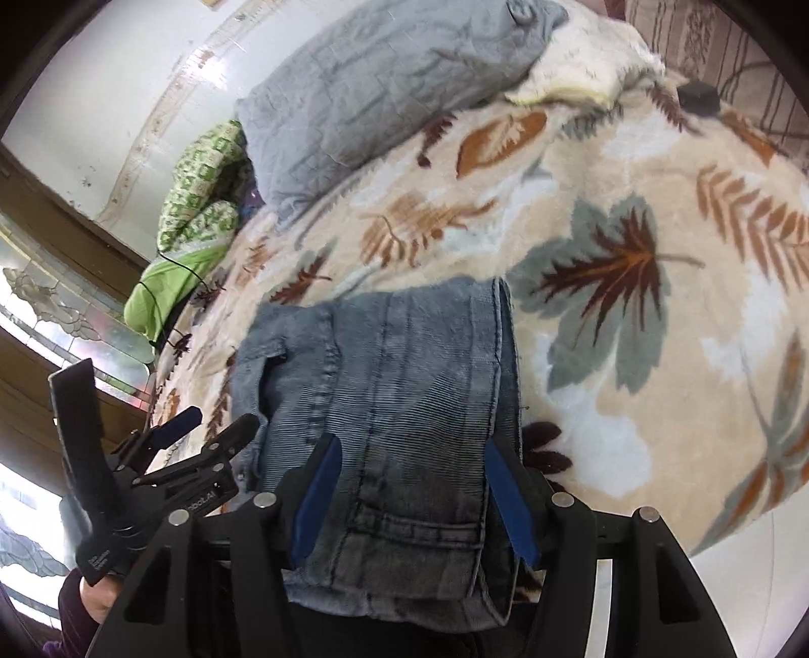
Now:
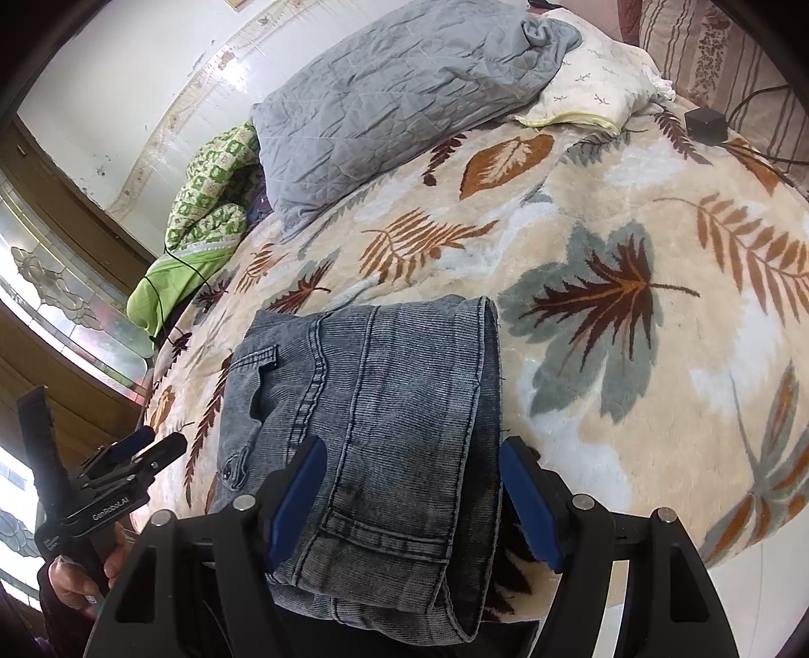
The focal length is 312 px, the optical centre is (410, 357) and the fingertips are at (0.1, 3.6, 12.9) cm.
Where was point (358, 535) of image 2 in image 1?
[389, 528]
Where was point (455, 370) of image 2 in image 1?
[474, 352]
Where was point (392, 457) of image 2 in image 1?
[418, 443]
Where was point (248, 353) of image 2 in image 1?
[254, 348]
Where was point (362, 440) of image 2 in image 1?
[385, 428]
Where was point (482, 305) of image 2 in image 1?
[496, 286]
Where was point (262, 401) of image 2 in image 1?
[273, 396]
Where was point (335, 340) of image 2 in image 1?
[348, 329]
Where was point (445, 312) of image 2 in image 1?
[460, 294]
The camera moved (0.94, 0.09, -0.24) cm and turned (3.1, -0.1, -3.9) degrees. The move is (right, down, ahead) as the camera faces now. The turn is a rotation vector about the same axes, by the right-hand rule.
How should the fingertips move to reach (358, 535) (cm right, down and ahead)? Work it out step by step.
In image 1: (389, 528)
Lens distortion: too large to triangulate
Depth by eye ≈ 13.3 cm
Right of the camera ≈ -2.5 cm
Down from the camera ≈ 8.7 cm
From the fingertips = (right, down, depth) - fingertips = (-2.5, 8.7, 13.3) - (0.1, 3.6, 12.9) = (-2.6, 5.1, 0.4) cm
Is that point where the fingertips would close? no
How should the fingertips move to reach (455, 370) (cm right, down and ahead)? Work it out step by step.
In image 1: (474, 352)
Lens distortion: small
Without the rotation = (474, 352) rotated by (-3.1, 0.1, 3.9) degrees = (474, 373)
Parallax in x = 474 - 455 = 19 px
Pixels from centre = 474 - 410 = 64 px
Depth = (focal length × move right - pixels from centre × move ahead) / parallax = (312 × 0.94 - 64 × (-0.24)) / 19 = (293.28 - (-15.36)) / 19 = 308.64 / 19 = 16.2 cm
Right of the camera = (x - centre x) × depth / focal length = (455 - 410) × 16.2 / 312 = 2.3 cm
Down from the camera = (y - centre y) × depth / focal length = (370 - 357) × 16.2 / 312 = 0.7 cm
From the fingertips = (right, down, depth) - fingertips = (2.3, 0.7, 16.2) - (0.1, 3.6, 12.9) = (2.2, -2.9, 3.3) cm
Is that point where the fingertips would close? no
